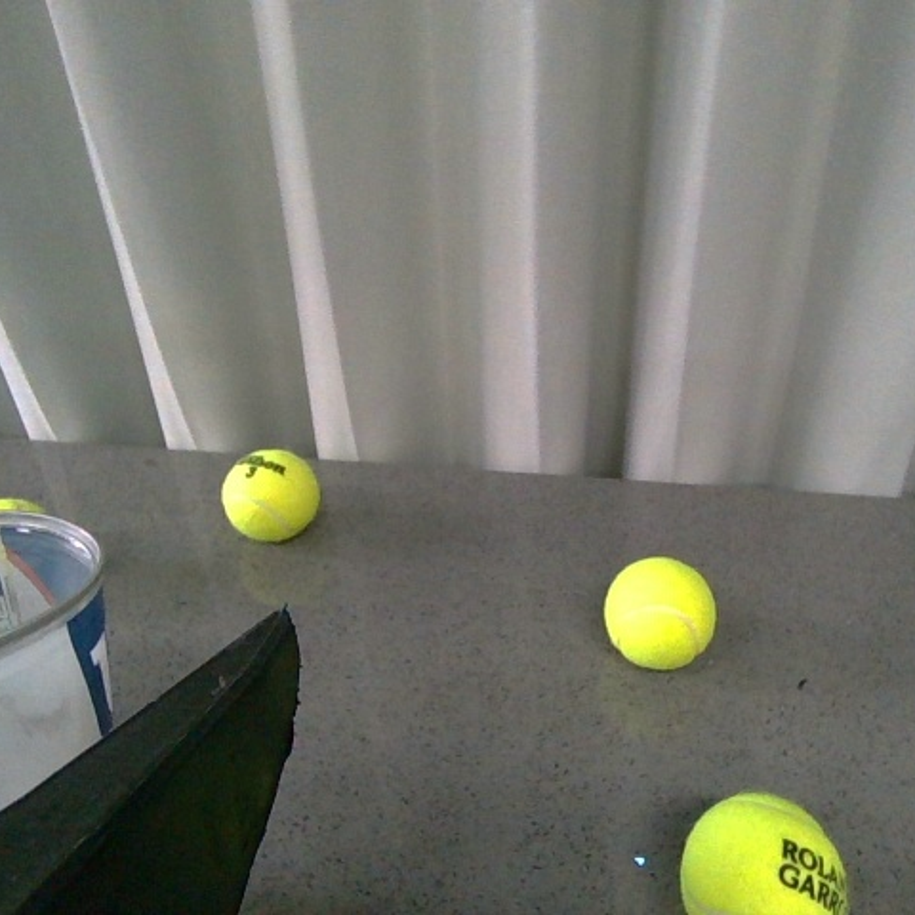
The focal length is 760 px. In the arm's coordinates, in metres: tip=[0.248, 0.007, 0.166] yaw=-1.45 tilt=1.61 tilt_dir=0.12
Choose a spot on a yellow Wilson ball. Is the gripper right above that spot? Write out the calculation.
Yellow Wilson ball: pixel (757, 853)
Where the gripper would land: below the image
Gap right in the image ≈ 0.074 m
Gap up in the image ≈ 0.114 m
Image right, in the arm's axes = (cos(yaw), sin(yaw)) = (cos(-1.45), sin(-1.45)) = (0.121, -0.993)
Image up, in the arm's axes = (-sin(yaw), cos(yaw)) = (0.993, 0.121)
Move = gap right × image right + gap up × image up = 0.074 × (0.121, -0.993) + 0.114 × (0.993, 0.121) = (0.122, -0.060) m
Target = tip + move = (0.248, 0.007) + (0.122, -0.060) = (0.370, -0.053) m
Length of the move = √(0.122² + (-0.060)²) = 0.136 m
Lined up (within 0.02 m)? 0.136 ≥ 0.02, so no
